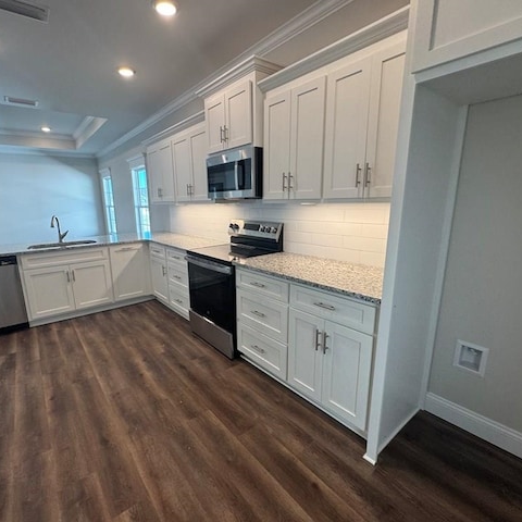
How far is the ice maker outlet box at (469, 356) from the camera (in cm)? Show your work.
Edge pixels: (455, 353), (486, 362)
True size ≈ 20.0 cm
Size in pixels = √((486 − 455)² + (362 − 353)²) = 32 px
Focal length ≈ 280 px
Depth = focal length × true size ÷ size in pixels = 280 × 20.0 ÷ 32 = 175.0 cm
